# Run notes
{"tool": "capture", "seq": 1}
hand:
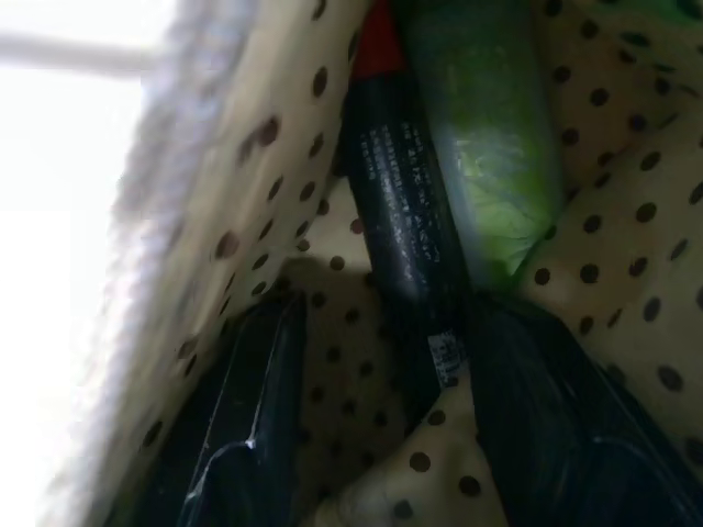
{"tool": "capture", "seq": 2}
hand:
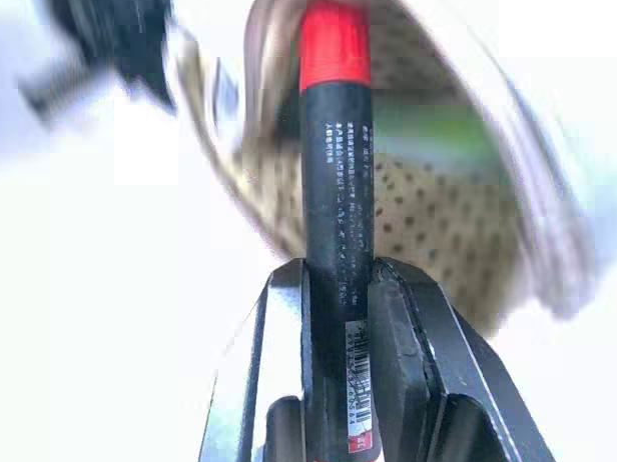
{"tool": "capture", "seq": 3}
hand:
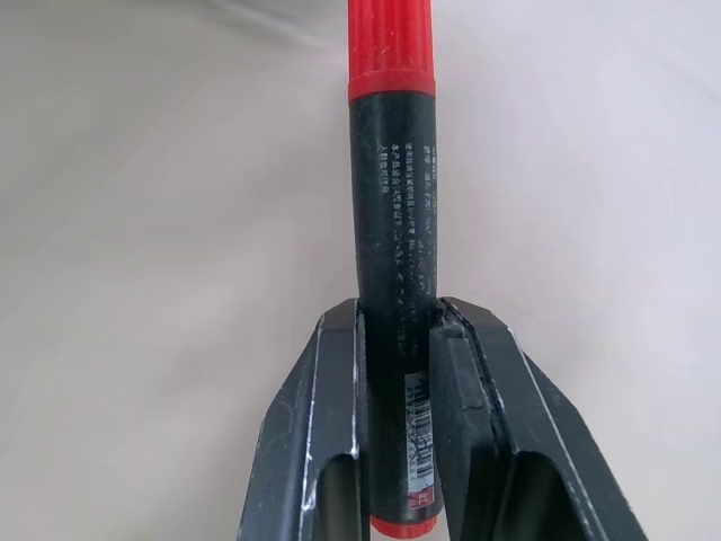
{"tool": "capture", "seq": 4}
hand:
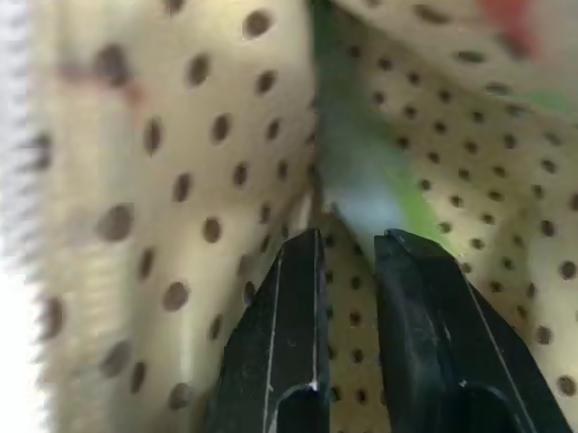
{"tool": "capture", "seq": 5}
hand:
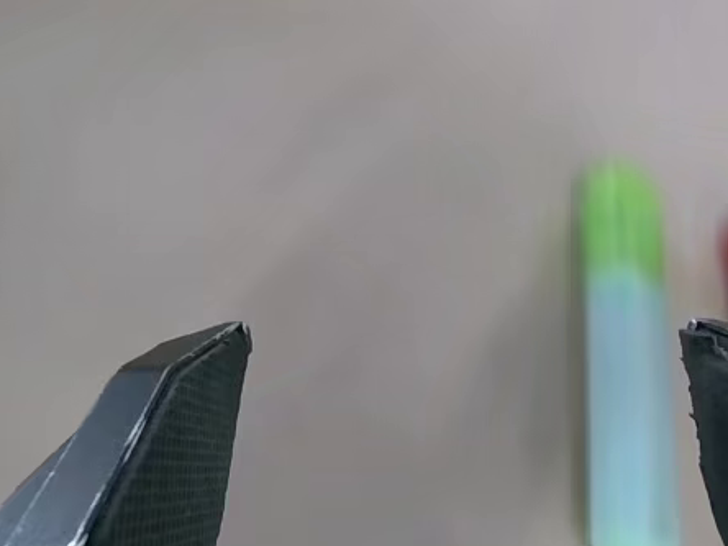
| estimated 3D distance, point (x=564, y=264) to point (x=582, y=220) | 0.019 m |
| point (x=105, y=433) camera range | 0.067 m |
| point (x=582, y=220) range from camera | 0.196 m |
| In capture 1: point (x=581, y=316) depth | 0.084 m |
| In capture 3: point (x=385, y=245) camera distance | 0.083 m |
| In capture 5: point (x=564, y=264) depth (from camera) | 0.187 m |
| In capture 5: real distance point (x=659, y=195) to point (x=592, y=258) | 0.039 m |
